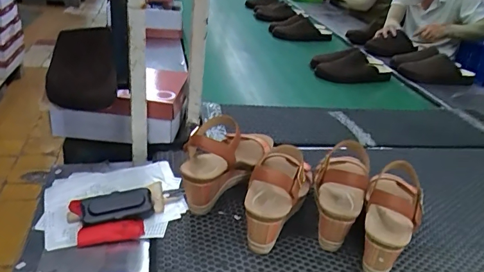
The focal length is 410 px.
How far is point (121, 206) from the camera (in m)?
0.652
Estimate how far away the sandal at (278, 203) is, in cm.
65.9
